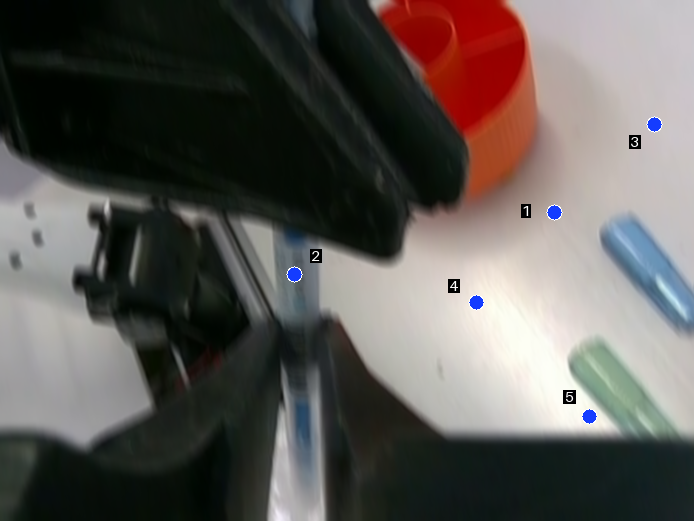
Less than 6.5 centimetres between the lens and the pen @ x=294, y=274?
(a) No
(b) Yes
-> (a)
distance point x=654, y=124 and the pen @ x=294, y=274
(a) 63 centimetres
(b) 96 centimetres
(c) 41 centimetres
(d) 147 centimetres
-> (c)
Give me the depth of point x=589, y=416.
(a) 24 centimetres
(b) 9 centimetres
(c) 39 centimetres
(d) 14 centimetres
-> (c)
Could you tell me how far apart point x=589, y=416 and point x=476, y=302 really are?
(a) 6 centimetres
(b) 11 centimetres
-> (b)
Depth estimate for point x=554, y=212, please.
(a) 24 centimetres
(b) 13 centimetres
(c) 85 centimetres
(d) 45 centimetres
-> (d)
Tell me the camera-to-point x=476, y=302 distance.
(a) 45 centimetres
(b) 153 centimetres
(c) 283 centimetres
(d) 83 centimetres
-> (a)
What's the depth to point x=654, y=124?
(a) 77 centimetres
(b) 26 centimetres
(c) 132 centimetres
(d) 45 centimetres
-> (d)
